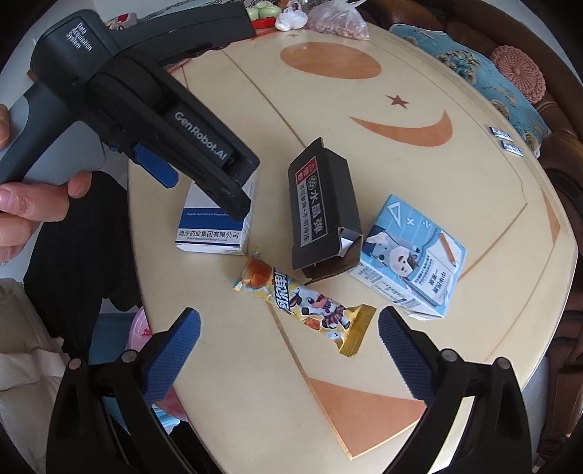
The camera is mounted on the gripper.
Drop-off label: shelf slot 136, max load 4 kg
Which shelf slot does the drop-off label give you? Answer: Shelf slot 136
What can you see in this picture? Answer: A light-coloured table with a few small boxes and a crumpled yellow-and-red wrapper on it, with black gripper fingers in front and a hand holding another black gripper at the left.
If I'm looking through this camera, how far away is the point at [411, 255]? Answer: approximately 14.2 centimetres
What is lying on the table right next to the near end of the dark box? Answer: A twisted, colourful wrapper is lying next to it.
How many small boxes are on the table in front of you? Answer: There are three small boxes on the table.
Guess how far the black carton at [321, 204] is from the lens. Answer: approximately 15.3 centimetres
